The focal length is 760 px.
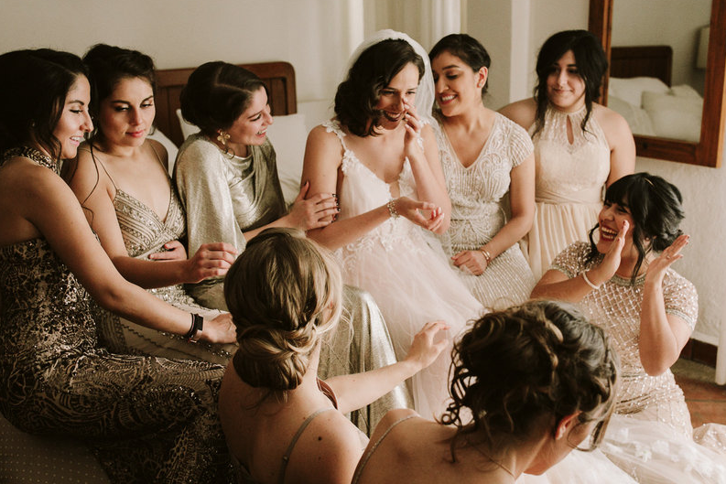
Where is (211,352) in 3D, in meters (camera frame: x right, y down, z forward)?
(-0.38, 0.28, 1.91)

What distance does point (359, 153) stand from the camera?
2.39 meters

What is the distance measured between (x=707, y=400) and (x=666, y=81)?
1.29m

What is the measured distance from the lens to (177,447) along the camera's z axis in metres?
1.55

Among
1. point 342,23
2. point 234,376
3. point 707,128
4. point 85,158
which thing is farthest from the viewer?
point 342,23

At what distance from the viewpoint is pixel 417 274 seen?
7.65 ft

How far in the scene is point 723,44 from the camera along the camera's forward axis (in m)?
2.83

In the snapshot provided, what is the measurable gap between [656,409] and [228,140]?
4.67 ft

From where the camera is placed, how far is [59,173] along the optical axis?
6.17ft

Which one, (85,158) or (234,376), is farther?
(85,158)

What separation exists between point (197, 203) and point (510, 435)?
1354mm

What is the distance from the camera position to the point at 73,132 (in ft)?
5.65

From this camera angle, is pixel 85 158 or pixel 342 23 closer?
pixel 85 158

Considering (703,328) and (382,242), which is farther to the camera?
(703,328)

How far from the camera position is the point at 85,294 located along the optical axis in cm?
179

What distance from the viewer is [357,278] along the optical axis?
90.7 inches

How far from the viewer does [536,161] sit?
284cm

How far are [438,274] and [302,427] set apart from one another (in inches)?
45.9

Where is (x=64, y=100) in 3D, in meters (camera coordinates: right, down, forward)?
(-0.66, -0.31, 1.69)

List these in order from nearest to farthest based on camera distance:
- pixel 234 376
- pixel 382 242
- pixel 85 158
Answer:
pixel 234 376, pixel 85 158, pixel 382 242

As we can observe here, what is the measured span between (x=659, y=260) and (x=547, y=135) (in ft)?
3.65

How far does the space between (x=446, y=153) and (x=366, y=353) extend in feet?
3.17

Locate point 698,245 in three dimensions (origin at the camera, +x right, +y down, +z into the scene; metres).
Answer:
(1.38, 0.01, 3.11)
